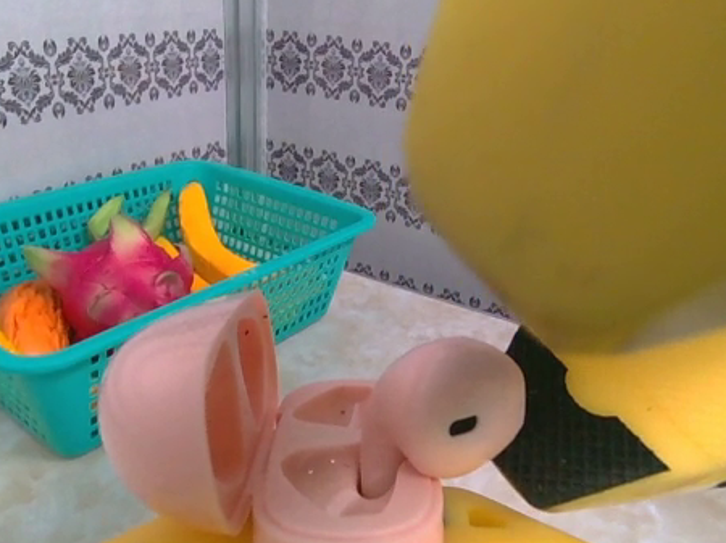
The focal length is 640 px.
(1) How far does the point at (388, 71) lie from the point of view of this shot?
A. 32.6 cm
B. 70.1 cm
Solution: B
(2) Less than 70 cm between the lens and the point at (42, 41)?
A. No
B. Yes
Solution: B
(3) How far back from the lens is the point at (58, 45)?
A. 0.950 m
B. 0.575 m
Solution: B
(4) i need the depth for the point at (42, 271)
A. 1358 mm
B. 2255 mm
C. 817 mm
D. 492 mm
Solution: D
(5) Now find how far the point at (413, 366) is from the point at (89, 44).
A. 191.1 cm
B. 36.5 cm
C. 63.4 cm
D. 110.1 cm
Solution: C
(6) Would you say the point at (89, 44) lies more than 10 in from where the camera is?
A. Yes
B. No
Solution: A
